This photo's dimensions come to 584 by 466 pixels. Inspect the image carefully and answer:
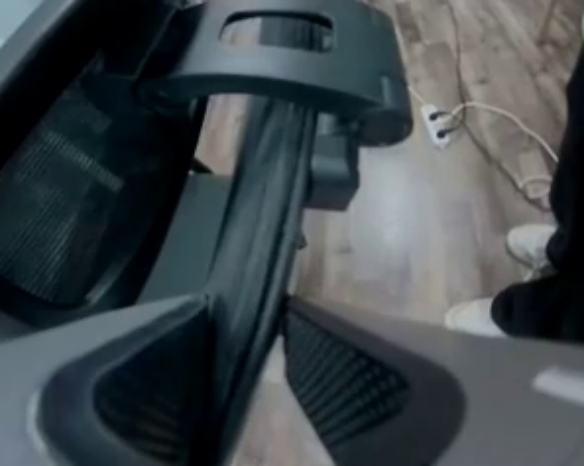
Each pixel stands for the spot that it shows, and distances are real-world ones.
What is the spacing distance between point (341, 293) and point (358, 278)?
0.085m

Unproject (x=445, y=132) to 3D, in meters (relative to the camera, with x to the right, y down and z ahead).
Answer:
(0.647, -0.381, 1.149)

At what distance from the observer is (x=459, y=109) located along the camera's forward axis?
1.175 meters

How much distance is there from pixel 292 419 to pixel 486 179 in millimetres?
1093

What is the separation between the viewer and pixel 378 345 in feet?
0.277

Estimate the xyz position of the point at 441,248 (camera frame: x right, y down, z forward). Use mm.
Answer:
(530, 70, 1059)

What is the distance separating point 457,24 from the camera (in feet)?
4.256

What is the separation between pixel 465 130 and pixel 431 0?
3.215ft

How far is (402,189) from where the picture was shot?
45.94 inches

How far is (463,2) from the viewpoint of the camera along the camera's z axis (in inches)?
52.01

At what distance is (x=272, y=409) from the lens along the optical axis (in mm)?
1032

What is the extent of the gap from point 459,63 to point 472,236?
84.6 cm

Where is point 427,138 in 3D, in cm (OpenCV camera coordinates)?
(58.3, -37.0, 118.9)

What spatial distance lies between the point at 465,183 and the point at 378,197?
33.6cm

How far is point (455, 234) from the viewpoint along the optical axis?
105.7 cm

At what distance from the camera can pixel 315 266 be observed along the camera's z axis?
1180mm

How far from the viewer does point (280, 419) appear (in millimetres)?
1013

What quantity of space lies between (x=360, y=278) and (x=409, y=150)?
557 mm
